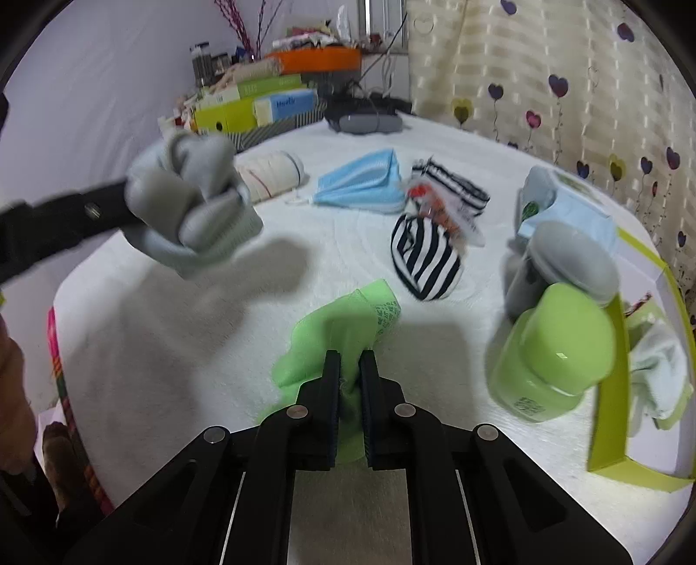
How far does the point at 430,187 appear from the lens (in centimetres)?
16.8

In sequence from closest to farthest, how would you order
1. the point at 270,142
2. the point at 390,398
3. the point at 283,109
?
the point at 390,398
the point at 270,142
the point at 283,109

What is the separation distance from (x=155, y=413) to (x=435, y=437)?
151mm

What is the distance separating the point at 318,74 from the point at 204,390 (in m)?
0.839

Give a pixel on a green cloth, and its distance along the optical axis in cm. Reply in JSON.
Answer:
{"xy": [344, 322], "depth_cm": 12.1}

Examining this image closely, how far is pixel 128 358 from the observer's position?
14.1cm

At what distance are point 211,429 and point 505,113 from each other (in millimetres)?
774

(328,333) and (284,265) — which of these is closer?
(328,333)

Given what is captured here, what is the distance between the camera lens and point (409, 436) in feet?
0.225

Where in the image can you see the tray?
(609, 417)

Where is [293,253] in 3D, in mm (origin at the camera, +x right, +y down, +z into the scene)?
(-41, -30, 207)

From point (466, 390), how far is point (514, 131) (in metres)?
0.700

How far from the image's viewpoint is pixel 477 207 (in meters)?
0.225

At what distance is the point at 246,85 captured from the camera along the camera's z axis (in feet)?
1.399

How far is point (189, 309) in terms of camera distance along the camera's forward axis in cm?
17.1

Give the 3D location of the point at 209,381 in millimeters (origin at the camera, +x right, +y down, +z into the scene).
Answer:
(-79, 52, 134)

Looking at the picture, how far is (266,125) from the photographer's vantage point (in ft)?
1.492

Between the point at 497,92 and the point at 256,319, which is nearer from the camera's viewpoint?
the point at 256,319

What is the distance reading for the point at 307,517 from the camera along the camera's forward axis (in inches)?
3.45
